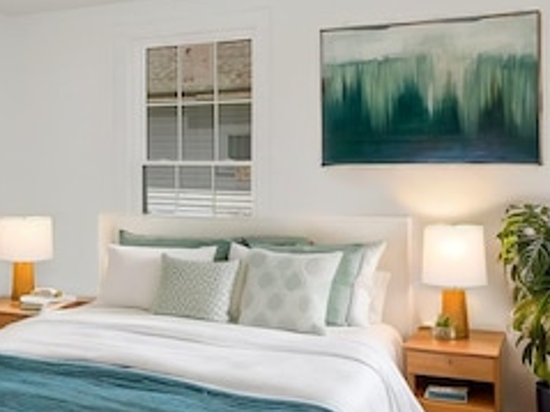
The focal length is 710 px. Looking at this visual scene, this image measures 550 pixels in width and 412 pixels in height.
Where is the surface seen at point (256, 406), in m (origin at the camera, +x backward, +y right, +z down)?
(-2.44, -0.08, 0.66)

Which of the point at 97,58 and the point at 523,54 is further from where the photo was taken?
the point at 97,58

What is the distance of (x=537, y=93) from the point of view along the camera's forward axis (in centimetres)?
402

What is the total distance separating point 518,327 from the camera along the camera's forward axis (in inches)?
145

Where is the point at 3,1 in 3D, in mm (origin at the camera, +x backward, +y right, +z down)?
(-4537, -1841, -1392)

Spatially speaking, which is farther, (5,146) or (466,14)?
(5,146)

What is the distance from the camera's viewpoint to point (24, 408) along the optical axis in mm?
2287

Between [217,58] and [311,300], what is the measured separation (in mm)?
1888

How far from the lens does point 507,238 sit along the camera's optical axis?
12.4ft

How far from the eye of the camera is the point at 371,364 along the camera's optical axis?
10.2 feet

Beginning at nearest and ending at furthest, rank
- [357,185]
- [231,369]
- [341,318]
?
[231,369] → [341,318] → [357,185]

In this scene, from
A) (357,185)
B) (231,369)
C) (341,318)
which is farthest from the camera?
(357,185)

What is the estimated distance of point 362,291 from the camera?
3804 mm

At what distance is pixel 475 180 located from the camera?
4142 millimetres

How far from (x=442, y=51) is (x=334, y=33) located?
0.62 meters

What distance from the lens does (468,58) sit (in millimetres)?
4107

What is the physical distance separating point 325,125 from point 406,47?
2.07 feet

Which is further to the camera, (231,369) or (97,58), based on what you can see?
(97,58)

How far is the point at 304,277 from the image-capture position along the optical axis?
11.7 feet

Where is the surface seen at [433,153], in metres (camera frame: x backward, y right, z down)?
(-4.18, 0.85, -0.30)

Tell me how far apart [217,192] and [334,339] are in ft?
5.50

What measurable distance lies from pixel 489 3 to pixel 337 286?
176cm

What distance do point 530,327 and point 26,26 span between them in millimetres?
3826
